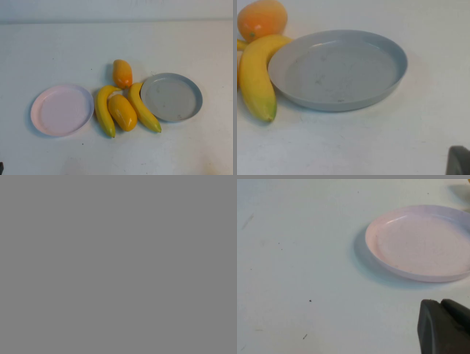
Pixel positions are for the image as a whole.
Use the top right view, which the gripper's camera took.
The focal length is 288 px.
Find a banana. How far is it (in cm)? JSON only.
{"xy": [254, 79], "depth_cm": 31.7}
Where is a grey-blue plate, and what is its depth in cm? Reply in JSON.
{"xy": [396, 72], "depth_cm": 36.3}
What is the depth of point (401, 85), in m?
0.356
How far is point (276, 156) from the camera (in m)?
0.273
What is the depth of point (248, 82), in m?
0.314
